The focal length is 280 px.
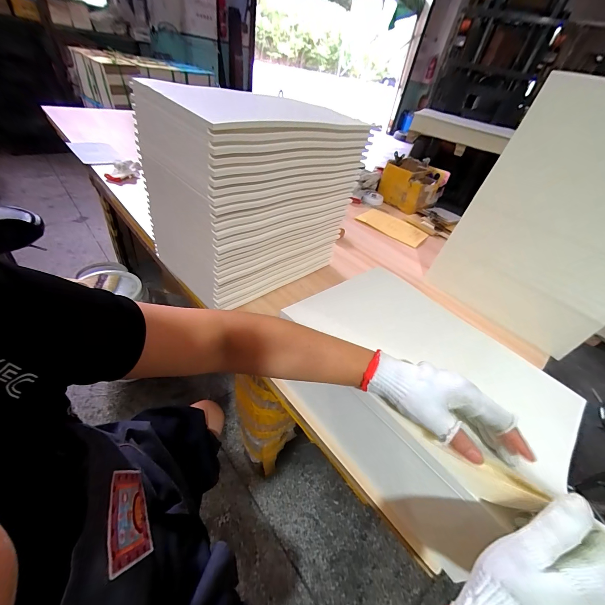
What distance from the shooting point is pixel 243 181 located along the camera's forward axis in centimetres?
44.3

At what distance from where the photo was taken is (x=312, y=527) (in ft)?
3.351

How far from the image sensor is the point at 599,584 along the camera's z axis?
20.3cm

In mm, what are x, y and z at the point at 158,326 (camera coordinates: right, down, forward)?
(-150, 25, 295)

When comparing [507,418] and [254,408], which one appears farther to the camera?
[254,408]

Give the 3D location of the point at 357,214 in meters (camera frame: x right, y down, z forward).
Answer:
(0.223, -0.354, 1.142)

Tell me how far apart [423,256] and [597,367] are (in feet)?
6.080

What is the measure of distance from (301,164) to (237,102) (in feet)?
0.903

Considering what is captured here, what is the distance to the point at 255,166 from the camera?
17.37 inches

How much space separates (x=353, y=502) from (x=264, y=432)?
593 millimetres

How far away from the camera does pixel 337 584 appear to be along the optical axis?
920 mm

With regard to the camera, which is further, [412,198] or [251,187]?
[412,198]

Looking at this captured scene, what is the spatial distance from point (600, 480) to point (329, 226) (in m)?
1.251

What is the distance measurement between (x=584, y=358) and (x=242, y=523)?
7.715 feet

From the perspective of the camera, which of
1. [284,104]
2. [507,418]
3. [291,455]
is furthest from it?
[291,455]

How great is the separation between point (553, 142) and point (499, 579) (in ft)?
2.397

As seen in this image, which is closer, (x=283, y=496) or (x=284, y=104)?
(x=284, y=104)

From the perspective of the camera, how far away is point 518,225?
677 mm

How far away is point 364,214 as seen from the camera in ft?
3.782

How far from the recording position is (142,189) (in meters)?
1.037

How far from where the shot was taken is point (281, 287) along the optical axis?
70.5 centimetres

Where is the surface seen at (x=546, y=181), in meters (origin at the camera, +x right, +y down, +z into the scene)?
(0.526, -0.261, 0.612)

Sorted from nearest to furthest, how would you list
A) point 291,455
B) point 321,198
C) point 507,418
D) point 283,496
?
point 507,418 → point 321,198 → point 283,496 → point 291,455
